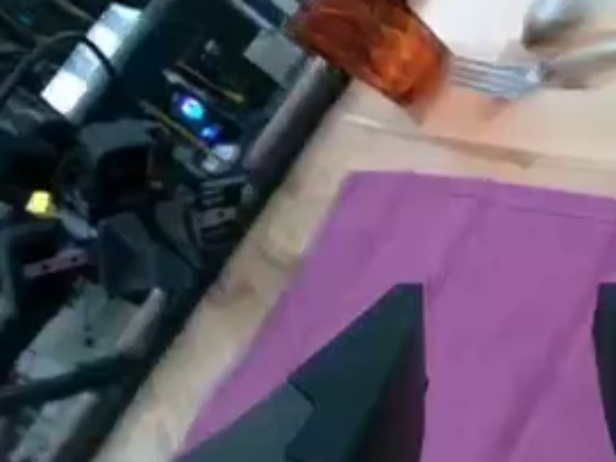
Which is closer to the camera if you compare the spot at [569, 401] and the spot at [271, 365]?

The spot at [569, 401].

Could you estimate how far the spot at [473, 249] is from the camera in cm?

Approx. 40.8 centimeters.

Report the depth value at the spot at [42, 169]. In cm, please.

Approx. 60.7 centimeters.

Which of the two, the spot at [3, 149] or the spot at [517, 306], is further from the camera?

The spot at [3, 149].

What's the depth to the spot at [408, 94] in cm?

Approx. 61.9 centimeters.

Let me check the distance from the spot at [408, 94] to the spot at [569, 401]. In cm, please.

Approx. 38.1 centimeters.

